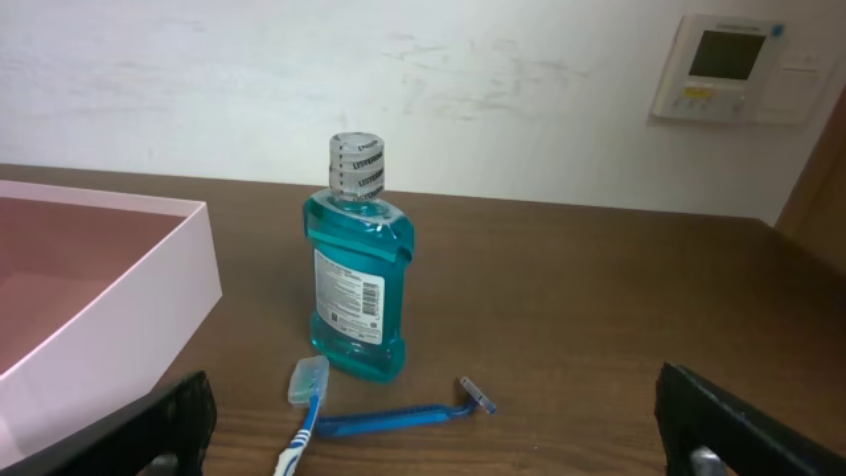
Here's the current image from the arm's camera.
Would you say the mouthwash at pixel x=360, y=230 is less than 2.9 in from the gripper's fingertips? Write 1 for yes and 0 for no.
0
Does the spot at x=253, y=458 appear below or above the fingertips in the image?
below
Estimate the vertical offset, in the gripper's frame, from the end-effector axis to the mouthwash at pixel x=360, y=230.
down 1.2 in
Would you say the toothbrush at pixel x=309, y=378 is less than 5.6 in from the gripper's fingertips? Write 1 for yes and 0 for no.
0
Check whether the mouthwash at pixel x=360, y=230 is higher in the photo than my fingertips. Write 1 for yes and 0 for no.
1
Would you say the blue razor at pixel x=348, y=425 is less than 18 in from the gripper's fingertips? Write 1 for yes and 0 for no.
1
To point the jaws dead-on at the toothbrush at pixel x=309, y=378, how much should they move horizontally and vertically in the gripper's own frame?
left 3.1 in, then down 5.7 in
